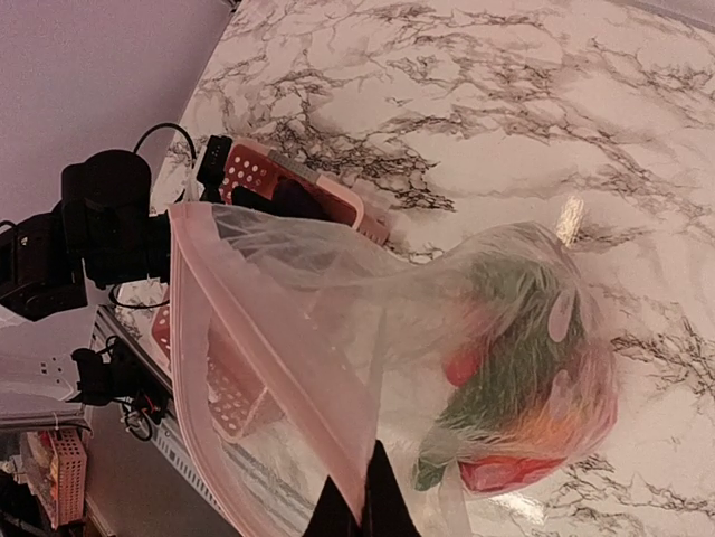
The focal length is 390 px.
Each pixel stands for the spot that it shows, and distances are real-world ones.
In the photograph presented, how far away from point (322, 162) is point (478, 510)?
436 mm

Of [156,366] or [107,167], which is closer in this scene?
[107,167]

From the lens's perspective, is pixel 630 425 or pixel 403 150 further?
pixel 403 150

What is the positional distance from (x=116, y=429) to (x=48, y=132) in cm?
58.2

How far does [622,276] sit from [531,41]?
276 millimetres

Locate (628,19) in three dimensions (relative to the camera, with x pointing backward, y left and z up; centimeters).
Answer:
(-29.8, -32.3, 28.3)

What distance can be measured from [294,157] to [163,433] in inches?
19.45

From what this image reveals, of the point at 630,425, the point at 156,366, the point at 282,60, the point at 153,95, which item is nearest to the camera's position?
the point at 630,425

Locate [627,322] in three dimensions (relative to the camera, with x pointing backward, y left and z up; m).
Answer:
(-0.285, -0.254, -0.052)

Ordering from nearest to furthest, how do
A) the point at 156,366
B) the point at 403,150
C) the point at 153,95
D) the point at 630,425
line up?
the point at 630,425 → the point at 403,150 → the point at 156,366 → the point at 153,95

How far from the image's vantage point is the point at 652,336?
0.889 ft

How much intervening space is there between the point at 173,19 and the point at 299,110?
1.356ft

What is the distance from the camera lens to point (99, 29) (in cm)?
50.4

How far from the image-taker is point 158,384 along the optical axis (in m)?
0.57

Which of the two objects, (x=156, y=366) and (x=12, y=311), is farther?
(x=156, y=366)

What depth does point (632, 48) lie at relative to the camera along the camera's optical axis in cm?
29.6

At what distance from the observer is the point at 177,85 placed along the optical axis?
0.68 metres

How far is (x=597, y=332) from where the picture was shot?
0.973 feet

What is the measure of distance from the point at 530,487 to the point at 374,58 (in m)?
0.53

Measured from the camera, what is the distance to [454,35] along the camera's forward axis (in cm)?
40.4

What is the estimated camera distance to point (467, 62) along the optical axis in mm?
392

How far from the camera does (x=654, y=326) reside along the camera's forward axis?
0.892 ft

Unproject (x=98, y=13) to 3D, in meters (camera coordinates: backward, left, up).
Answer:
(-0.488, 0.448, 0.451)
